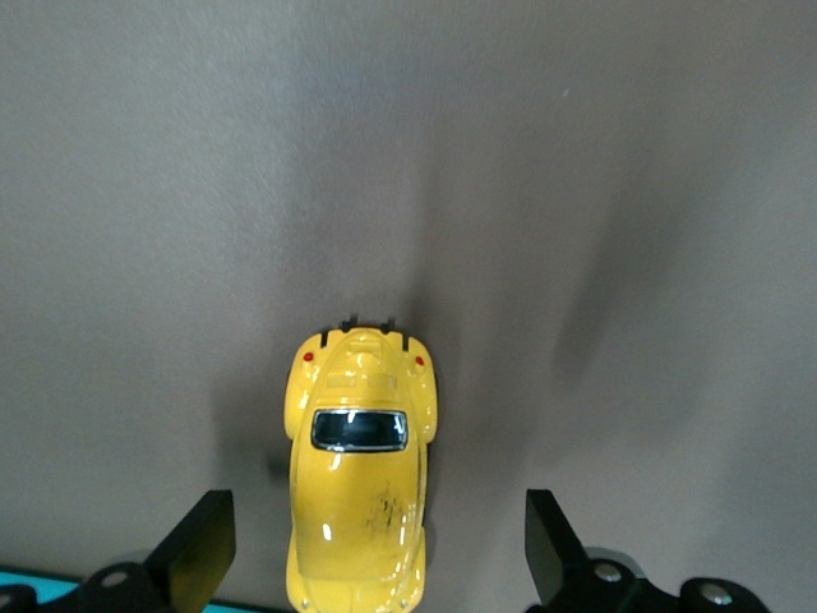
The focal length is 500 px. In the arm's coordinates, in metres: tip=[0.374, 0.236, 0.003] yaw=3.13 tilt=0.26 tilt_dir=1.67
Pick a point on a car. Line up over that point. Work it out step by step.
Car: pixel (361, 386)
Going straight down, the gripper lands at: (381, 499)
Offset right in the image ≈ -0.003 m
Offset up in the image ≈ 0.050 m
Image right, in the arm's axes = (cos(yaw), sin(yaw)) = (cos(3.13), sin(3.13)) = (-1.000, 0.012)
Image up, in the arm's axes = (-sin(yaw), cos(yaw)) = (-0.012, -1.000)
Move = offset right · image right + offset up · image up = -0.003 · (-1.000, 0.012) + 0.050 · (-0.012, -1.000) = (0.002, -0.050) m
New position = tip + move = (0.374, 0.236) + (0.002, -0.050) = (0.376, 0.186) m
Distance to move = √(0.002² + (-0.050)²) = 0.050 m
Lined up before moving (within 0.02 m)? 0.050 ≥ 0.02, so no
